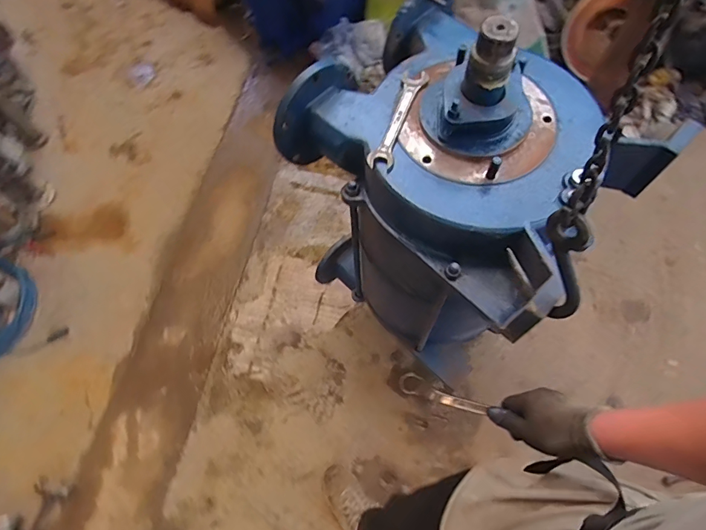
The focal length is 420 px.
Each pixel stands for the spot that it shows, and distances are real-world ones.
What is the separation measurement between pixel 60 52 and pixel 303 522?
242.3 cm

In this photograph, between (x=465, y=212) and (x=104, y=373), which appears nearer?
(x=465, y=212)

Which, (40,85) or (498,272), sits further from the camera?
(40,85)

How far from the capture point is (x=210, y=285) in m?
1.621

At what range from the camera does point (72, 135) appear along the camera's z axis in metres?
1.965

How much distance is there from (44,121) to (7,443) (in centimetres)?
141.9

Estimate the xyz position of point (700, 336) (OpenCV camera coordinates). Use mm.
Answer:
(1247, 255, 1517)

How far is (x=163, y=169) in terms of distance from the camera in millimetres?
1834

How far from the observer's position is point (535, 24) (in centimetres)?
189.2

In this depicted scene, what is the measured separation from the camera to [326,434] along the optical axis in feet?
4.590

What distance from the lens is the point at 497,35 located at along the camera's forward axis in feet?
1.769

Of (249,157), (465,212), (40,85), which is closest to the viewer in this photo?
(465,212)

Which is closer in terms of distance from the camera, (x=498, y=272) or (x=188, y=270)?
(x=498, y=272)

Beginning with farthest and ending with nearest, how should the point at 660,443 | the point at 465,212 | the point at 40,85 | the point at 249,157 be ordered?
the point at 40,85, the point at 249,157, the point at 465,212, the point at 660,443

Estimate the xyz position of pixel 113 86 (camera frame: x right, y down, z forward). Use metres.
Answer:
(-1.167, -0.872, 2.067)

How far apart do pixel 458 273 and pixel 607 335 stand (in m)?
1.207

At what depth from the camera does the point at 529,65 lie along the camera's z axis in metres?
0.728

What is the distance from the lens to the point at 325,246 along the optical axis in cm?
166.4

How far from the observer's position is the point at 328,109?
2.331 ft

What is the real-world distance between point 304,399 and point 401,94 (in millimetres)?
1073

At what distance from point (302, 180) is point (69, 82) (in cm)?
133.6

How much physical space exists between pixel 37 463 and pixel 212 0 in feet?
7.195

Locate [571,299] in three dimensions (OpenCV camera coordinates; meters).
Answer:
(0.273, 0.043, 0.529)
